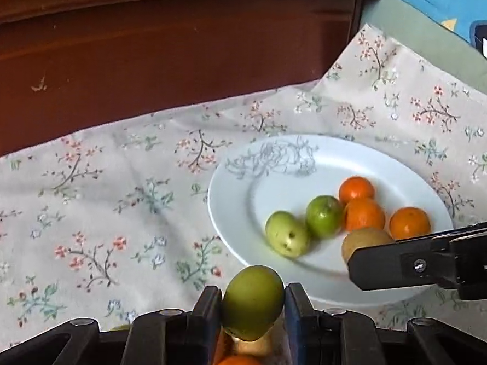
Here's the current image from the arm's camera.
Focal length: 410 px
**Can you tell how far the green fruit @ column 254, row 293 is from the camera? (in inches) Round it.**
6 inches

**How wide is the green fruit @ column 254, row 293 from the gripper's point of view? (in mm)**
22 millimetres

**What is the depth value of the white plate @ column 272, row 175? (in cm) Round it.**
36 centimetres

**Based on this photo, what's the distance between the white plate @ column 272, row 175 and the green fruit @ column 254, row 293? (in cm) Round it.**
22 centimetres

